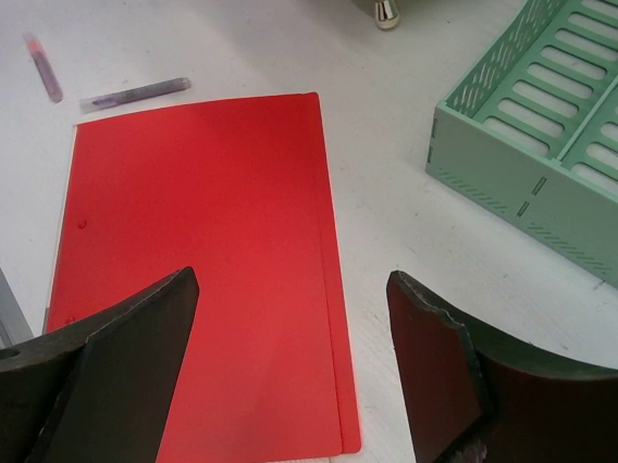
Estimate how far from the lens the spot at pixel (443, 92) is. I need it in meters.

0.388

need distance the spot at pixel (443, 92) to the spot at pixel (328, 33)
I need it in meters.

0.139

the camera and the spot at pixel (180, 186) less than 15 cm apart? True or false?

False

